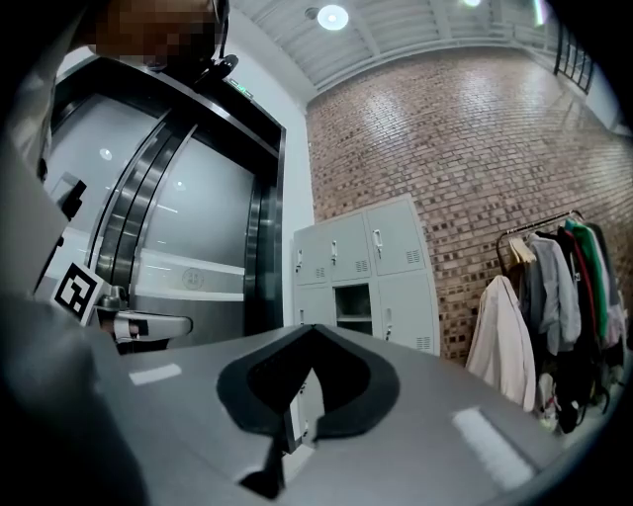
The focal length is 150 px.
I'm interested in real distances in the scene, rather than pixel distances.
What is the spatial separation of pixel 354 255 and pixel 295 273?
0.48m

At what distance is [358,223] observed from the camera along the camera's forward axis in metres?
0.87

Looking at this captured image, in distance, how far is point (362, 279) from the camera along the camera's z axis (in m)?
0.79

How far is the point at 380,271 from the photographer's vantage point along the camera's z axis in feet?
2.43

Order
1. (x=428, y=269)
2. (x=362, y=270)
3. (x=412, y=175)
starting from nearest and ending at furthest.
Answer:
(x=428, y=269) < (x=362, y=270) < (x=412, y=175)

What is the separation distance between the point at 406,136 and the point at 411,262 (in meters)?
1.34

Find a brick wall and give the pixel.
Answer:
[475,148]

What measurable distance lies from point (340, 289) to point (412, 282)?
42.7 centimetres

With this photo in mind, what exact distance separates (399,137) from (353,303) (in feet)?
5.28

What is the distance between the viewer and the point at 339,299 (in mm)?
892

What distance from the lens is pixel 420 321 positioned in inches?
22.21

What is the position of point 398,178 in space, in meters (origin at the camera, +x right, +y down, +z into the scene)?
(0.725, -0.629, 1.169)

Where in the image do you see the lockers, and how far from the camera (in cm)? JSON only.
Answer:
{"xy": [368, 265], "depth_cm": 78.6}

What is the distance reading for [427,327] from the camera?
539 millimetres

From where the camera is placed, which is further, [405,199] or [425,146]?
[425,146]

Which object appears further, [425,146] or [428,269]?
[425,146]

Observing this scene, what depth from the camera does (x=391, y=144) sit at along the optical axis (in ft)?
4.07

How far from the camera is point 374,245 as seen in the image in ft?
2.58

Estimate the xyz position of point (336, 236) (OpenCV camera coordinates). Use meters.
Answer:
(0.126, -0.076, 0.949)
